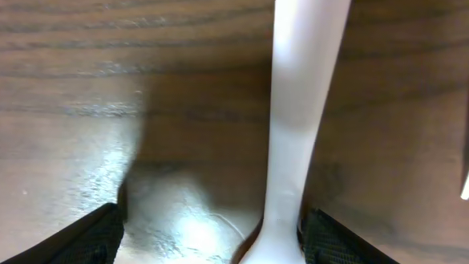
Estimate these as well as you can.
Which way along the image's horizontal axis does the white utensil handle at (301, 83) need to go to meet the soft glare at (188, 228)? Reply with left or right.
Left
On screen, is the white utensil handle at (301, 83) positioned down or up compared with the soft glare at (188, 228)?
Up
